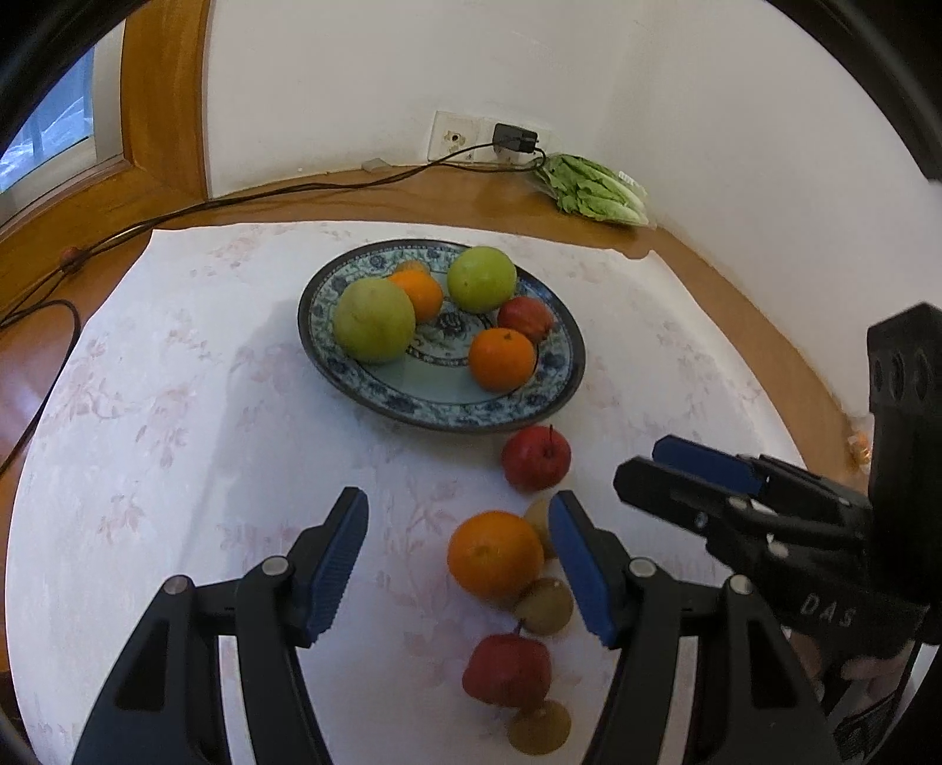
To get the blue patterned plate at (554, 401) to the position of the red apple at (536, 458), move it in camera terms 1.7 cm to the left, 2.4 cm down and 3.5 cm back.
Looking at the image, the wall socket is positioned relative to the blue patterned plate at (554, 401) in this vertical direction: up.
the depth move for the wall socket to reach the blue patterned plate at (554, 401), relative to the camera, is closer
